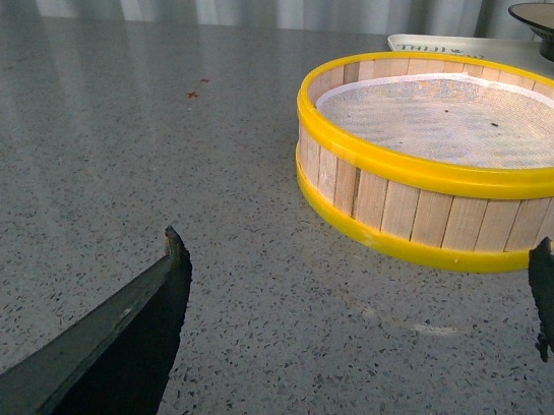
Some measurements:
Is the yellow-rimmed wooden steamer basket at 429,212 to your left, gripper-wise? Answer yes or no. No.
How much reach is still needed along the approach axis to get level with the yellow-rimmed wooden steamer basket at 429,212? 10.0 centimetres.
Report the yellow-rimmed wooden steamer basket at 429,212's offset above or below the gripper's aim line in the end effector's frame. Down: 5.5 centimetres.
